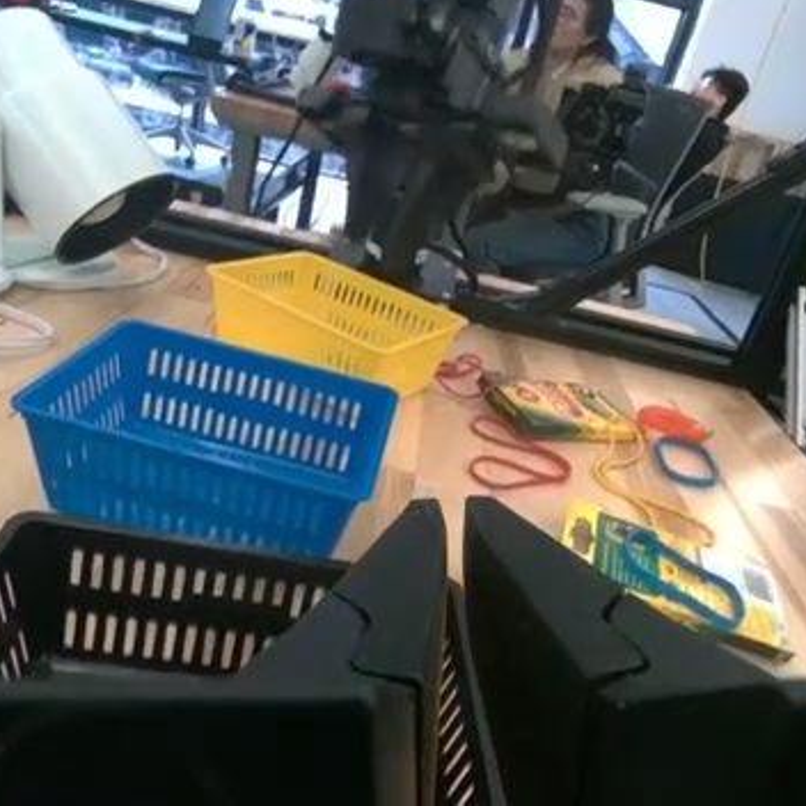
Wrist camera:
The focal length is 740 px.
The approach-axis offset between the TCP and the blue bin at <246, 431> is 278 mm.
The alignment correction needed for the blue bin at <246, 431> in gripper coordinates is 90 mm to the left and 98 mm down.
